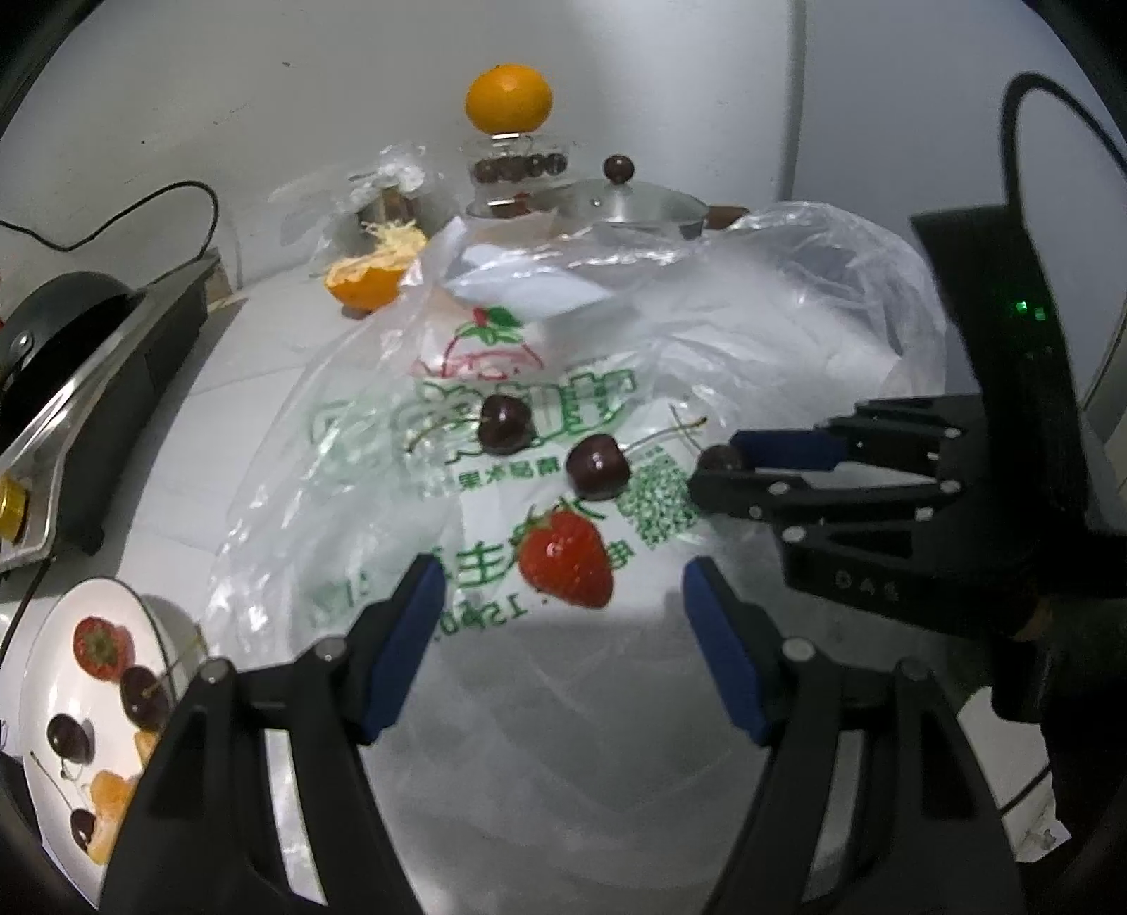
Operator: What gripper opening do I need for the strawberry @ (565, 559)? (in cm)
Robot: 3.8 centimeters
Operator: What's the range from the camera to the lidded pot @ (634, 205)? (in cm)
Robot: 35.3 centimeters
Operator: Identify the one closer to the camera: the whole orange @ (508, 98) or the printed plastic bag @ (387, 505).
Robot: the printed plastic bag
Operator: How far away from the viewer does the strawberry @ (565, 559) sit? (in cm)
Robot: 14.9 centimeters
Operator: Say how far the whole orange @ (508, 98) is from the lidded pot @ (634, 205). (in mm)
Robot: 183 millimeters
